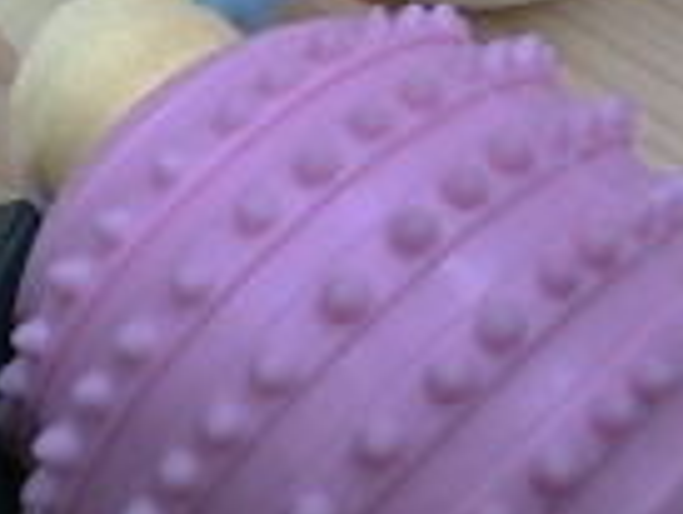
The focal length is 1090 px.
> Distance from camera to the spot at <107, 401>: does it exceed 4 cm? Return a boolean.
True
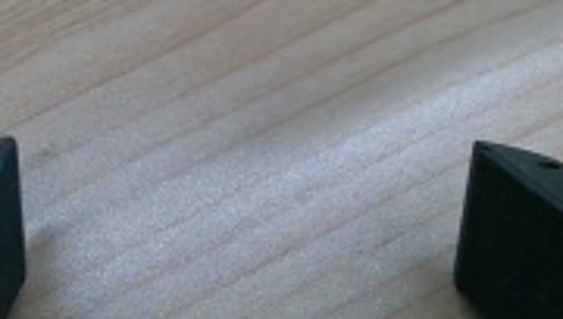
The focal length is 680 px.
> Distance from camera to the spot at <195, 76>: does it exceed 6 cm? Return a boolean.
True
